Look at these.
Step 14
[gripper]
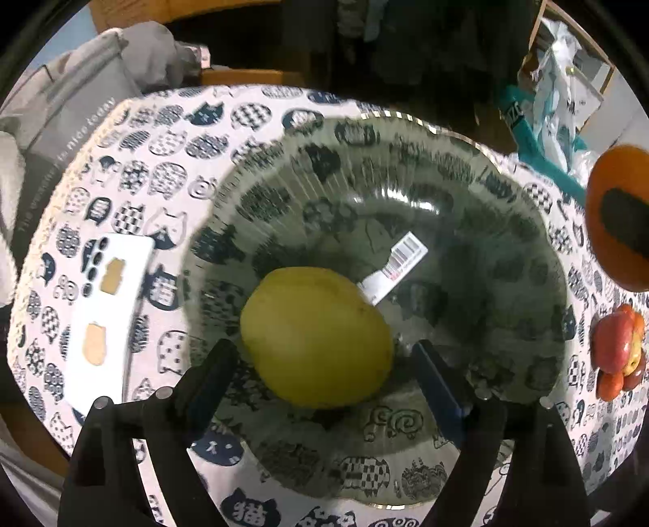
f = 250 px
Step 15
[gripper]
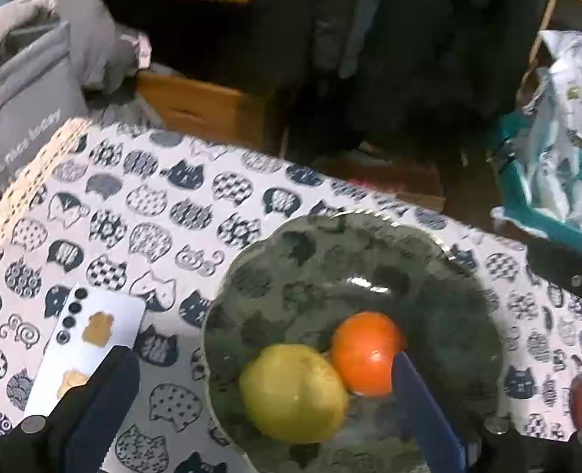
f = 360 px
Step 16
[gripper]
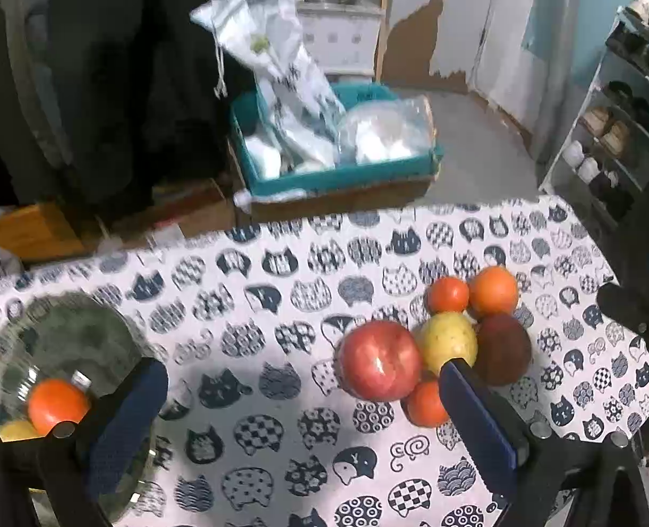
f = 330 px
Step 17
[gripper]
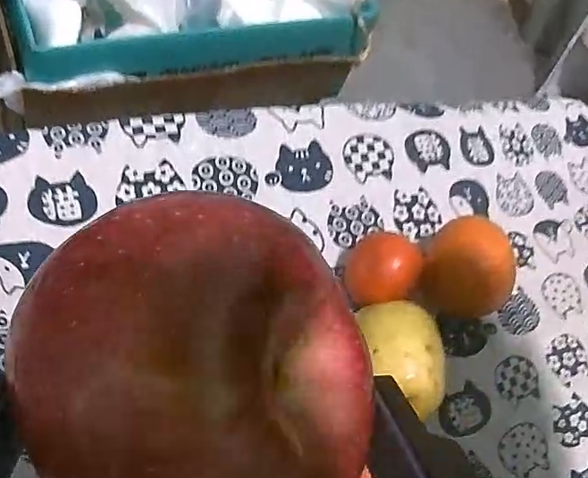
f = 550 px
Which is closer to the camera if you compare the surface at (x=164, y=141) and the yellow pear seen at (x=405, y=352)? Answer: The yellow pear seen at (x=405, y=352)
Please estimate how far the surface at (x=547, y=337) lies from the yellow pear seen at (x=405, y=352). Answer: Approximately 18.0 centimetres
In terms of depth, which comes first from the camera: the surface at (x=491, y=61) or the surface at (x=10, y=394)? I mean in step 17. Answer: The surface at (x=10, y=394)
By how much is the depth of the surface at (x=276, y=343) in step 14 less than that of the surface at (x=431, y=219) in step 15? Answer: 28.2 centimetres
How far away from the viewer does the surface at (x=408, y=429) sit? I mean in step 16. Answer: Approximately 27.1 centimetres
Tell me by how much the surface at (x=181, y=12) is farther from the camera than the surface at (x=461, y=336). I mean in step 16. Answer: Approximately 9.4 centimetres
